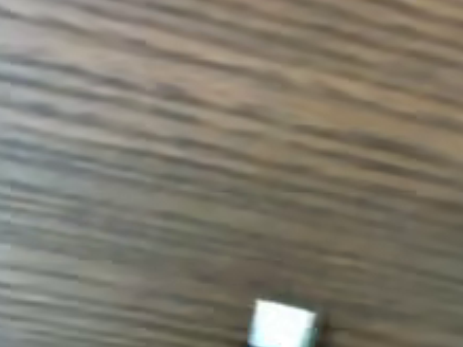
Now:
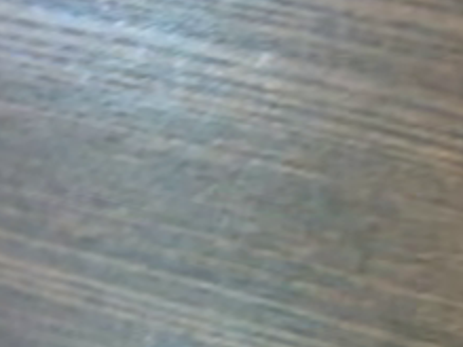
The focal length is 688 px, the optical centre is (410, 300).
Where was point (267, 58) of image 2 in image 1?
[1, 248]
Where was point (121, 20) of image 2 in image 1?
out of view
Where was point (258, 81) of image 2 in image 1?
out of view
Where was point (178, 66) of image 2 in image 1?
out of view
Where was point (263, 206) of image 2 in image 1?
out of view
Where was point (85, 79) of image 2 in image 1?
out of view
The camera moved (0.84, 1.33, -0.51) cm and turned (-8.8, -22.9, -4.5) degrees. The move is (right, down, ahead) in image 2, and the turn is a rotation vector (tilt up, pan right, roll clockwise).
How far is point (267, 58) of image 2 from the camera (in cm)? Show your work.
Match in image 1: (1, 248)
Lens distortion: small
With the camera's turn undone = (1, 248) rotated by (8.8, 22.9, 4.5) degrees = (319, 134)
Shift in y = 134 - 58 = 76 px
Pixels from centre = 134 - 300 = -166 px
Depth = (focal length * move down - pixels from centre * move ahead) / shift = (688 * 1.33 - (-166) * (-0.51)) / 76 = (915.04 - 84.66) / 76 = 830.38 / 76 = 10.9 cm
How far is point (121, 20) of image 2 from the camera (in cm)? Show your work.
Match in image 1: out of view, so can't triangulate
Depth by eye: about 11.1 cm
